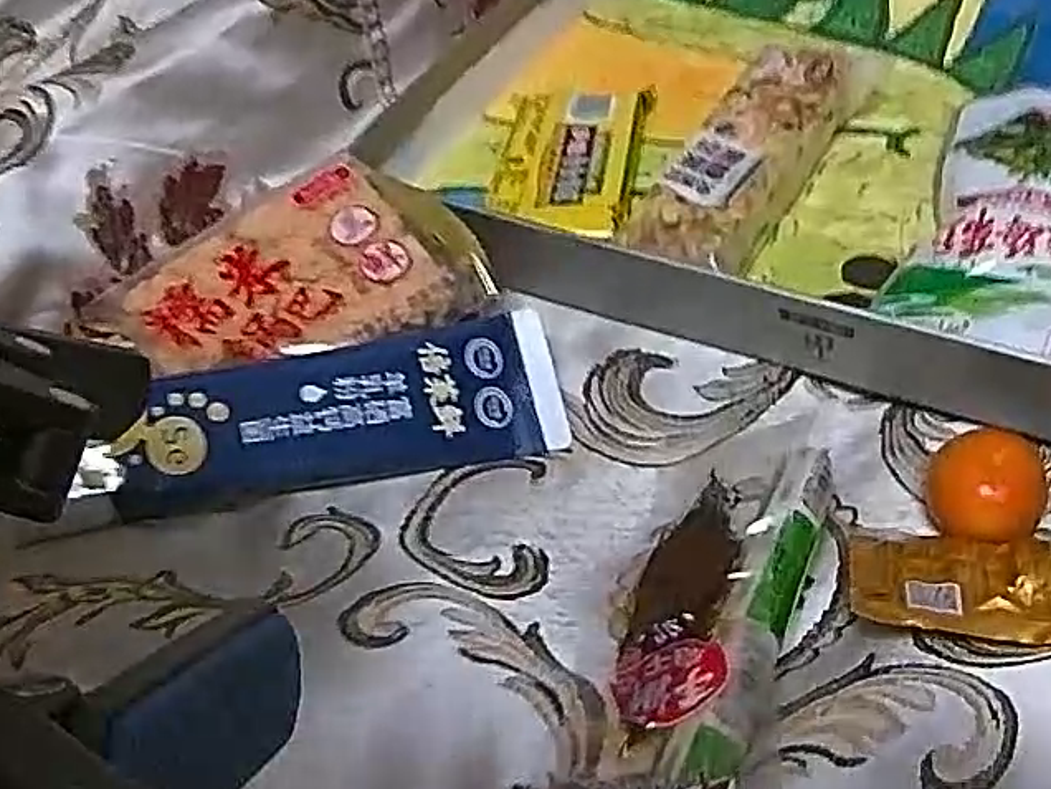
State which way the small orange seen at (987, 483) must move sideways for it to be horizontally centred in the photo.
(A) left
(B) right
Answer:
A
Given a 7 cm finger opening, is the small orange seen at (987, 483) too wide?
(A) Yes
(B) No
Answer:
B
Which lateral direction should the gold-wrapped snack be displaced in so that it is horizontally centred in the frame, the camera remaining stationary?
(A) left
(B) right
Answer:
A
